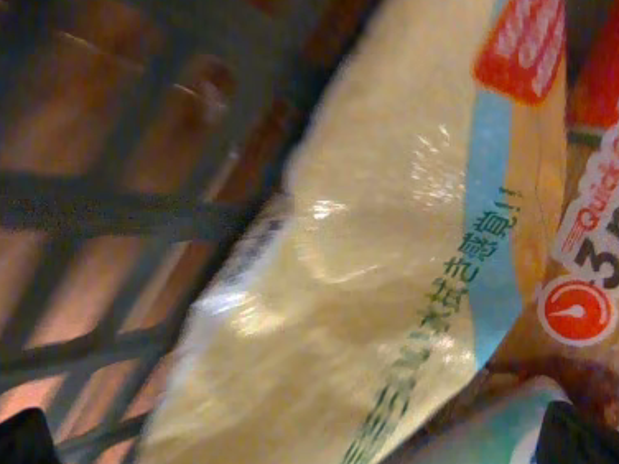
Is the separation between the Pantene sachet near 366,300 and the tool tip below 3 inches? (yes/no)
yes
